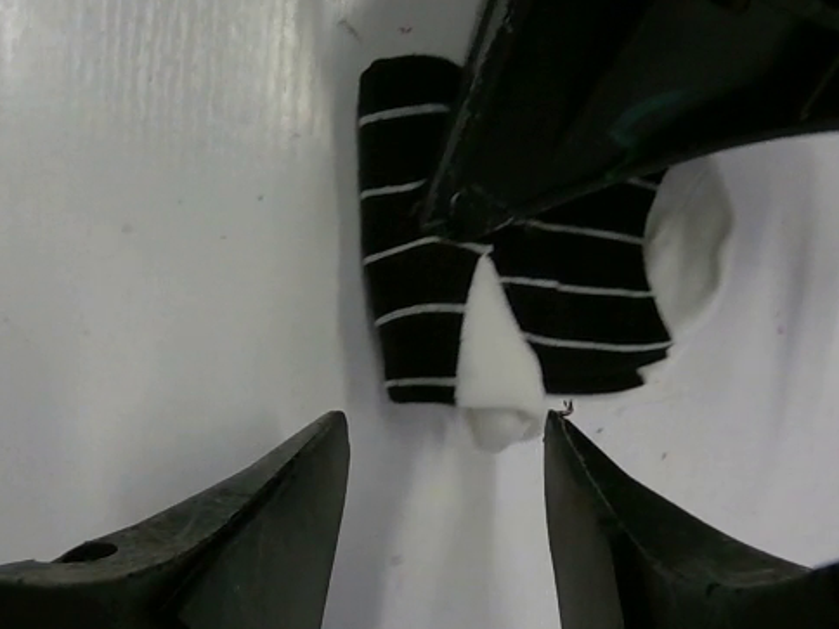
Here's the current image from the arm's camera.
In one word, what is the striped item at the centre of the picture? Sock
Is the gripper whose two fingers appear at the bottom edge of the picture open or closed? It is open.
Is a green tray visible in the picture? No, there is none.
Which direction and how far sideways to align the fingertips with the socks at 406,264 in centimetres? 1.0 to the left
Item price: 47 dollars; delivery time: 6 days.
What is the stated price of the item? The stated price of the item is 47 dollars.
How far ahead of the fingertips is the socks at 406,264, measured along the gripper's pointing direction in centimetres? 4.1
